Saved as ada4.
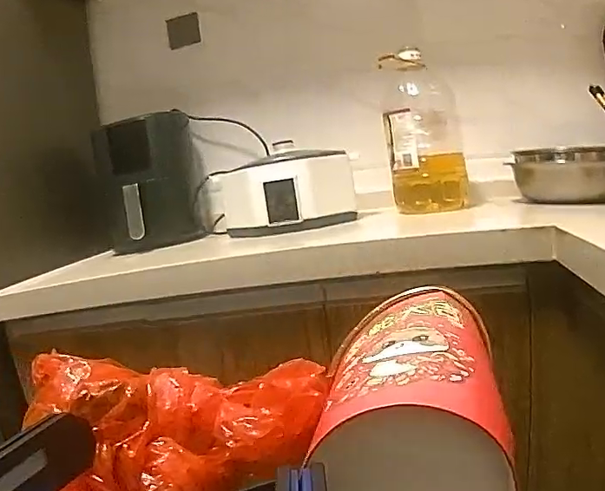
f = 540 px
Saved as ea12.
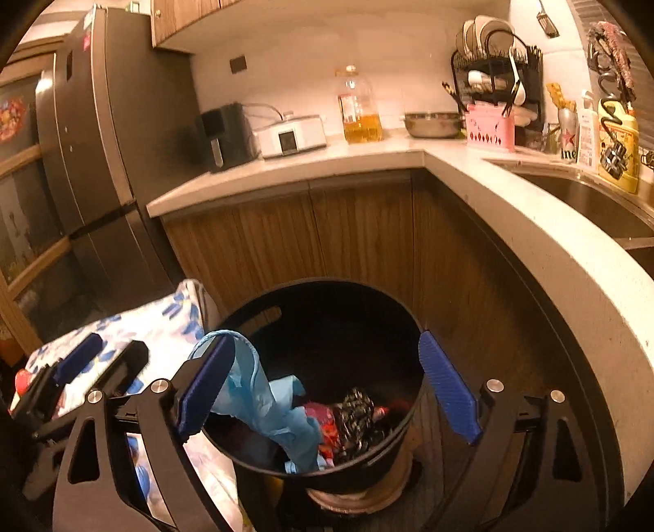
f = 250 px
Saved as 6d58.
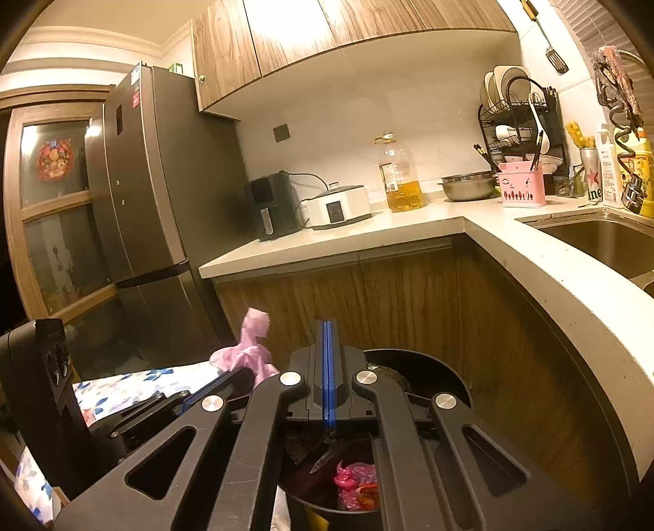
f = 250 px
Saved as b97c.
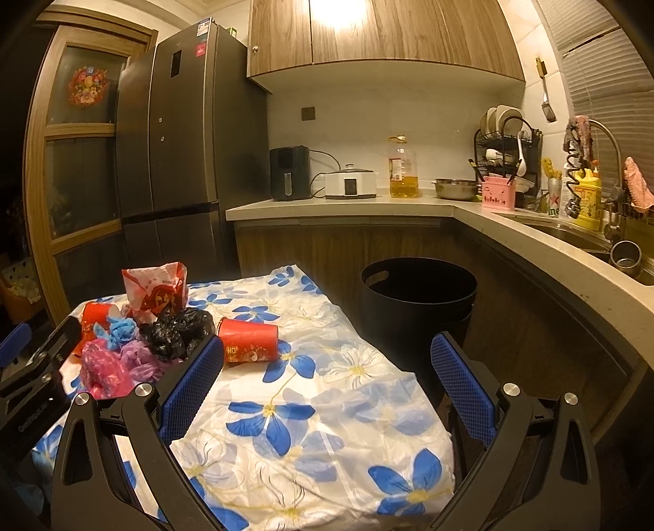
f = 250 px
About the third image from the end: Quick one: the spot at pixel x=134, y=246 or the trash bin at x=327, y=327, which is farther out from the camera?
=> the spot at pixel x=134, y=246
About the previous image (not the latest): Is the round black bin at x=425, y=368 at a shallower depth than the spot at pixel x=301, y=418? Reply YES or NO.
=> NO
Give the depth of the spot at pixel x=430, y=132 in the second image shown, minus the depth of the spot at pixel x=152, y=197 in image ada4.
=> -30.0 cm
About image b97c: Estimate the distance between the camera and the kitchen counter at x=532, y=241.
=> 35.7 cm
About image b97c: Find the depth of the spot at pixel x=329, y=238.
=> 104.4 cm
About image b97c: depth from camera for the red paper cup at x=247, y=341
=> 31.8 cm
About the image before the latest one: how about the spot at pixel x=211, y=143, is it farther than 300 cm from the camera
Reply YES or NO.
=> NO
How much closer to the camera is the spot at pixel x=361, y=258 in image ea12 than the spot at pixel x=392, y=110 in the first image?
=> 24.6 cm
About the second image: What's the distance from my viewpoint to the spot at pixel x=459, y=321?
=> 49.7 cm
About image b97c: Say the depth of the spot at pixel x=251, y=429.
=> 24.0 cm
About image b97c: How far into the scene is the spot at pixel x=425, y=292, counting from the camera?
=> 54.5 cm
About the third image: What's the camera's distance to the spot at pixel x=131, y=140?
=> 71.1 cm
